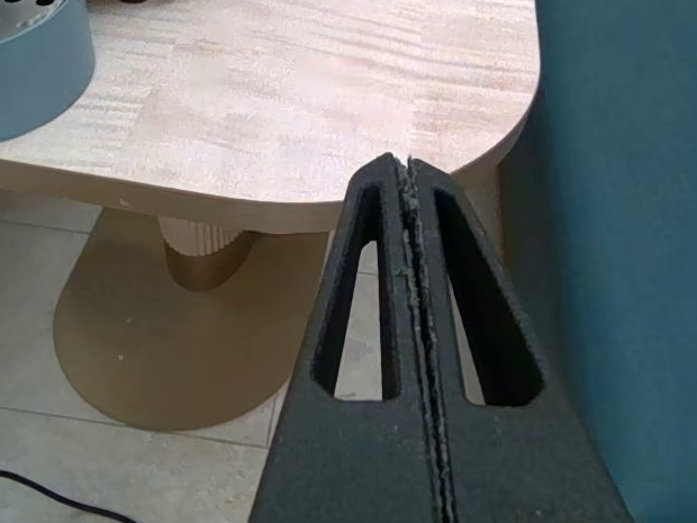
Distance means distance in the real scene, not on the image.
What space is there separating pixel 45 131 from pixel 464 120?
7.82 inches

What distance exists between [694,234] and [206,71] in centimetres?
59.2

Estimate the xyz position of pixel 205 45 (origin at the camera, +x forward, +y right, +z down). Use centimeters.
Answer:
(37.2, -7.6, -11.5)

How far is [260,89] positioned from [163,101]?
0.048 m

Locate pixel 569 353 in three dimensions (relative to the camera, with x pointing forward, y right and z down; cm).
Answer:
(69.8, 21.1, 8.7)

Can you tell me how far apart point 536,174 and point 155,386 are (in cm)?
58.6

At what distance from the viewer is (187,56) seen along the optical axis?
0.364m

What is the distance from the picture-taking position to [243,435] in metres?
0.981

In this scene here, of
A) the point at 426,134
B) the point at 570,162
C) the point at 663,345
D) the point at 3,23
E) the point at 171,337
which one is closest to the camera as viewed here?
the point at 3,23

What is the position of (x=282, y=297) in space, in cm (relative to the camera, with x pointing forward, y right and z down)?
(111.4, -10.3, 5.4)

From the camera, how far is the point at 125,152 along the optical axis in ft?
1.039

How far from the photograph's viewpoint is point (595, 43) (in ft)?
3.162

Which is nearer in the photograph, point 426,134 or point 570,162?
point 426,134

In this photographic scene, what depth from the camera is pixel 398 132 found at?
0.340 metres

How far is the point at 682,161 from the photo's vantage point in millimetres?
824

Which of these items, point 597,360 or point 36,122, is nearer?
point 36,122

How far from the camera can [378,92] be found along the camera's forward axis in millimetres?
360

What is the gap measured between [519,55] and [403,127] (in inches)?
3.97

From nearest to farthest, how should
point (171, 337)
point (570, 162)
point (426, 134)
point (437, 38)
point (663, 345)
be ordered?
point (426, 134) < point (437, 38) < point (663, 345) < point (570, 162) < point (171, 337)

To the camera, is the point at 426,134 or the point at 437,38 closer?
the point at 426,134

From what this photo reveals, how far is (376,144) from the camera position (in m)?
0.334

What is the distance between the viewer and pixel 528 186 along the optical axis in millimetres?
886

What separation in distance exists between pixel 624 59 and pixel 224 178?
2.616ft
